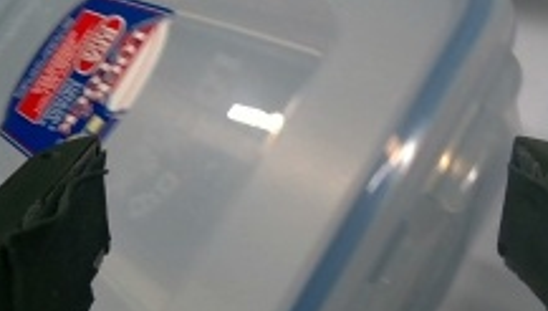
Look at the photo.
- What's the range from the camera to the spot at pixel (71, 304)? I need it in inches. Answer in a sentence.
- Seen from the camera, the spot at pixel (71, 304) lies at a depth of 3.1 in.
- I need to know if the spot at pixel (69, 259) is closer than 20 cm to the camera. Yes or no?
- Yes.
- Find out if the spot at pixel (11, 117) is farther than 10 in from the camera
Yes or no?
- No.
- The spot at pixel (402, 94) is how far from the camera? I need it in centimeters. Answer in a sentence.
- The spot at pixel (402, 94) has a depth from the camera of 9.9 cm.
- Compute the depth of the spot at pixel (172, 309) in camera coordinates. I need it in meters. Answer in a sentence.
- The distance from the camera to the spot at pixel (172, 309) is 0.103 m.
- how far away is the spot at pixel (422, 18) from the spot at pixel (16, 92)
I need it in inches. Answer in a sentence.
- The vector from the spot at pixel (16, 92) to the spot at pixel (422, 18) has a length of 4.7 in.
